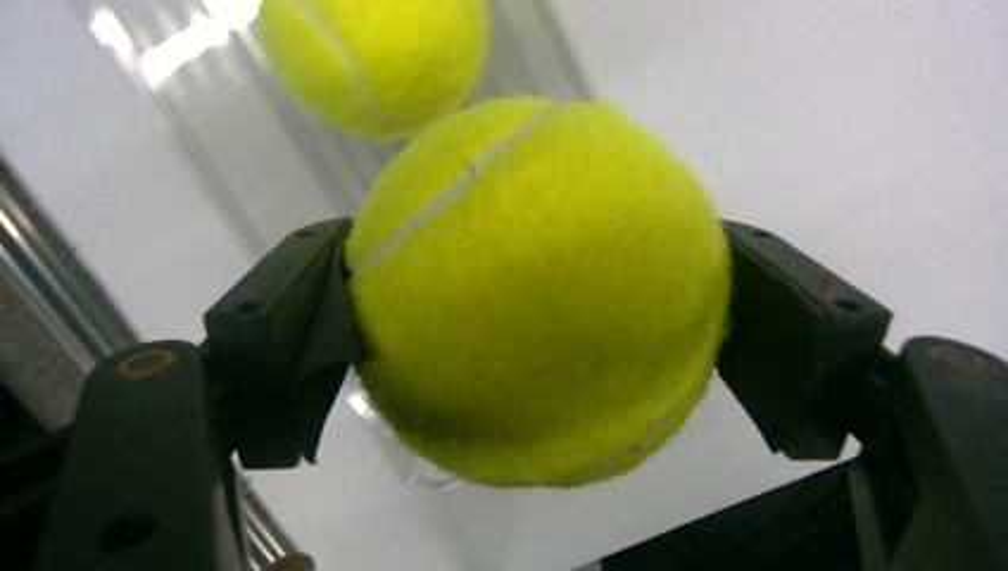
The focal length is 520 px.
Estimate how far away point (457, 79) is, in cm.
16.0
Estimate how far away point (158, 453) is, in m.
0.05
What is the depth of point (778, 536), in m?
0.26
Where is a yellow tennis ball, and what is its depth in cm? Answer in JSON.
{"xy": [376, 60], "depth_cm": 14.5}
